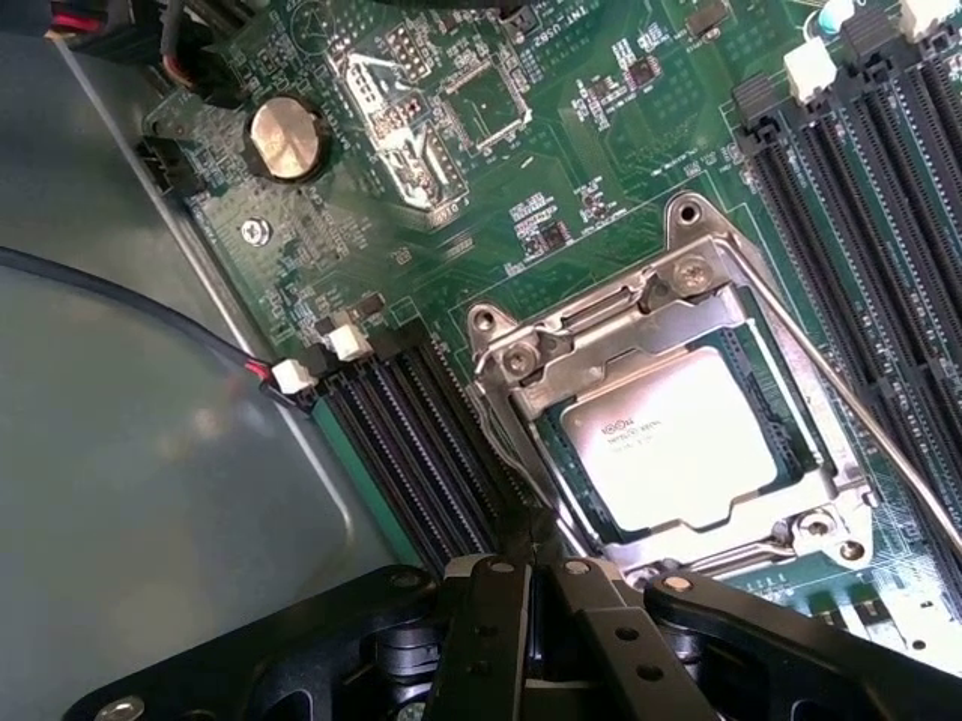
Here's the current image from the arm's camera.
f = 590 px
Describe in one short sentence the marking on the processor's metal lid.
The lid has small lines of dark printed text near its left side.
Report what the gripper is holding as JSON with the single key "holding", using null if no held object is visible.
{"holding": null}
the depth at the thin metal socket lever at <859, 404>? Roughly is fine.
Roughly 133 millimetres.
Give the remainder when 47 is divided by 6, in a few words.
The remainder is 5.
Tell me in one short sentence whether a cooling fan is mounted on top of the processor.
No, the top of the processor is uncovered.
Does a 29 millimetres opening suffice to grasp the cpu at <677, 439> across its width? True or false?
False.
